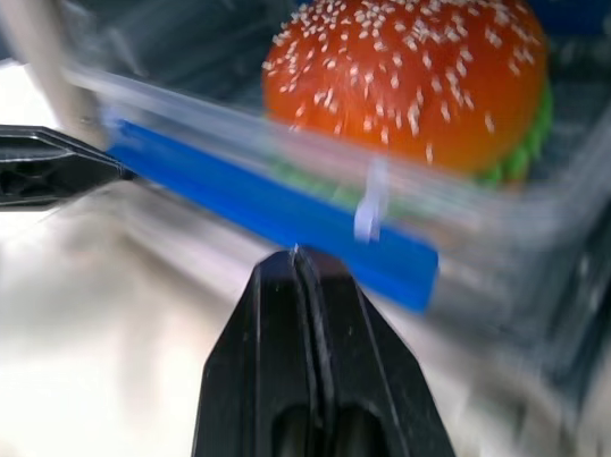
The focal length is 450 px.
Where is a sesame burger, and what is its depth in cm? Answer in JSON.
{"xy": [403, 68], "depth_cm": 13.9}
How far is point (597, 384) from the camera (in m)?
0.109
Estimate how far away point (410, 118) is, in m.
0.137
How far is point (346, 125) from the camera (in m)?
0.144
